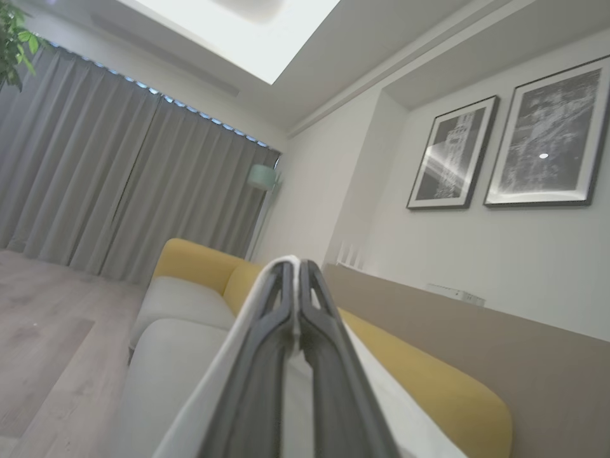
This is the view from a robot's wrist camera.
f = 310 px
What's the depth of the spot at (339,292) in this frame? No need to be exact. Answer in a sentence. The photo places the spot at (339,292) at a depth of 1.8 metres.
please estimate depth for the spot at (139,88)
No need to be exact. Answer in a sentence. Along the camera's viewing axis, the spot at (139,88) is 3.4 metres out.
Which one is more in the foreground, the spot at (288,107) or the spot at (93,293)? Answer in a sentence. From the camera's viewpoint, the closer of the spot at (288,107) and the spot at (93,293) is the spot at (93,293).
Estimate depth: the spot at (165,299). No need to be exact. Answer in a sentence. The estimated depth of the spot at (165,299) from the camera is 1.9 metres.
